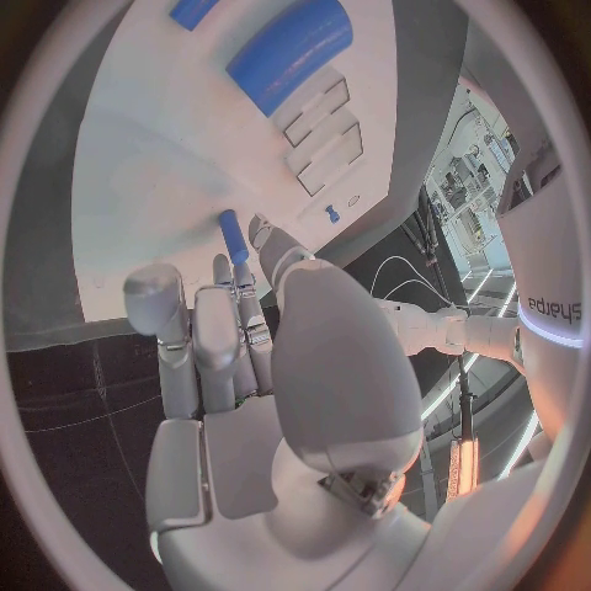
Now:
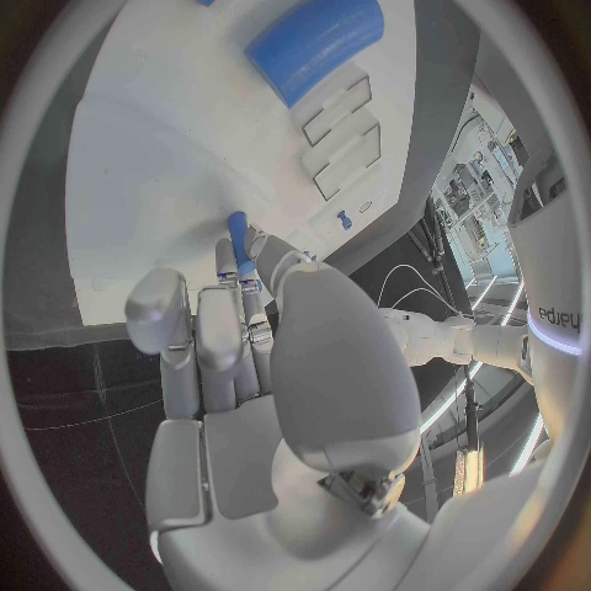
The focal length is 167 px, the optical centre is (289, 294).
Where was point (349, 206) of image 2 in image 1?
[336, 200]
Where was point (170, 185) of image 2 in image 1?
[165, 189]
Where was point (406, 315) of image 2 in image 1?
[398, 306]
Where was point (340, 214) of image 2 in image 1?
[328, 209]
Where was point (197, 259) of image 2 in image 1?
[191, 255]
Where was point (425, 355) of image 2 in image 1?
[416, 345]
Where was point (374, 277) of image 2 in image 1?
[367, 269]
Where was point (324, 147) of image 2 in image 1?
[305, 147]
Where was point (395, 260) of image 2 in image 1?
[388, 252]
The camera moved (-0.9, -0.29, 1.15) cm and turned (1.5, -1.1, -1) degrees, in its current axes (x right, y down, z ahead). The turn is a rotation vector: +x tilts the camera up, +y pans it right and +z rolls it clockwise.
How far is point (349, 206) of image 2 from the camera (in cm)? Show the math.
Match in image 1: (336, 200)
Lens distortion: too large to triangulate
Depth by eye ~ 21.3 cm
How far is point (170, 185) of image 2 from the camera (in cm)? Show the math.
Match in image 1: (165, 189)
Lens distortion: too large to triangulate
Depth by eye ~ 8.2 cm
